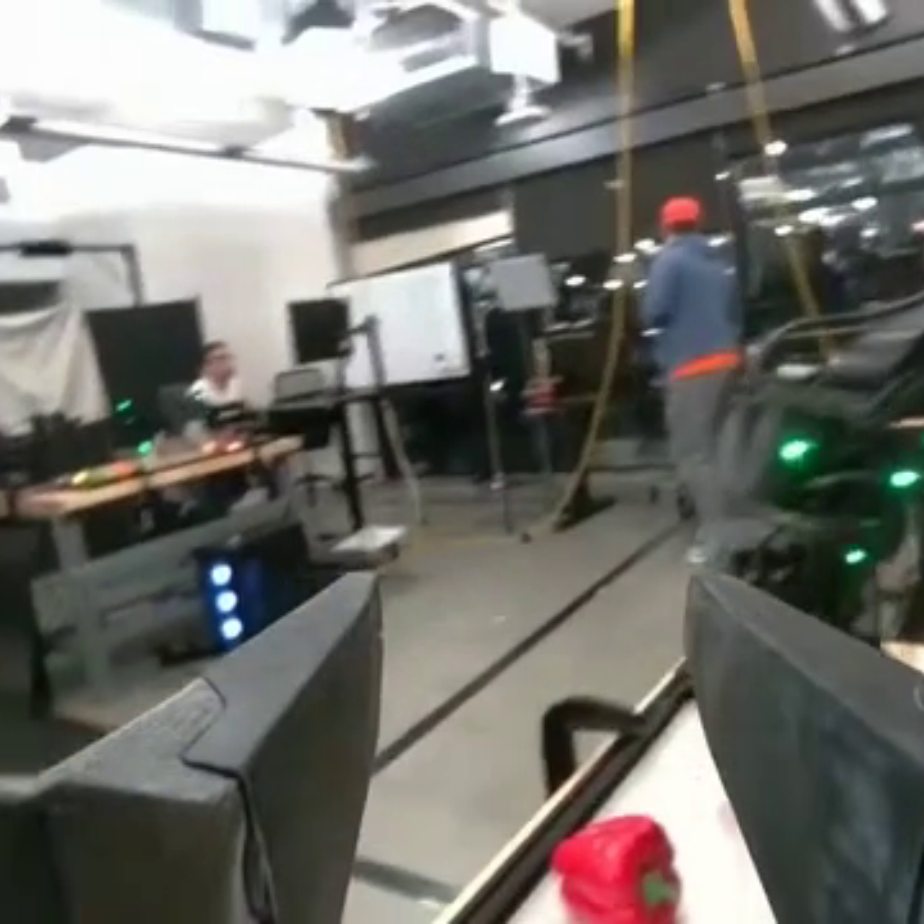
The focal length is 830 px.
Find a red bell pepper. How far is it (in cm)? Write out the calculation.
Pixel: (612, 861)
Edges: (553, 870), (673, 870)
Span in the image = 673 − 553 = 120 px
Real span ≈ 7.7 cm
Depth = focal length × real span / span in the image = 830 × 7.7 / 120 = 53.3 cm
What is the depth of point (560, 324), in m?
4.428
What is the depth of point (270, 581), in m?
3.459
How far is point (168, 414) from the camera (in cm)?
375.8
